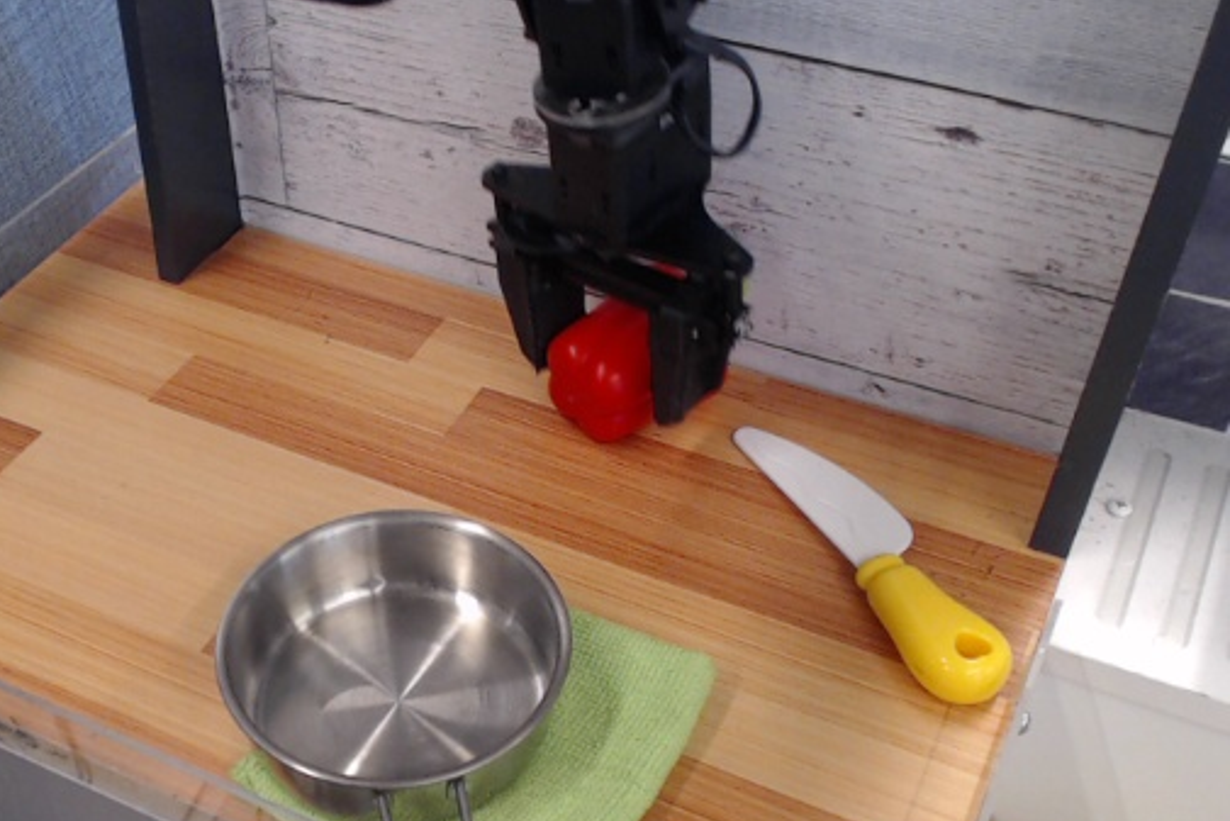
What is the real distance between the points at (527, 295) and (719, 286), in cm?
7.5
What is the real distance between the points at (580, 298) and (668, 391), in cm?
6.3
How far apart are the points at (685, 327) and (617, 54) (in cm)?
8.4
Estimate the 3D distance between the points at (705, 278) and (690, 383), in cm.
3.5
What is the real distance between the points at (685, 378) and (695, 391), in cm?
2.2
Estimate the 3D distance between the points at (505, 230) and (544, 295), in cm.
2.7
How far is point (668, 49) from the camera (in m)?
0.416
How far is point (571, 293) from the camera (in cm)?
51.5
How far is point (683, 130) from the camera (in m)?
0.449
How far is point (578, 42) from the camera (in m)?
0.412
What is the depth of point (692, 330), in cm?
45.1
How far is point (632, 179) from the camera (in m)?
0.439
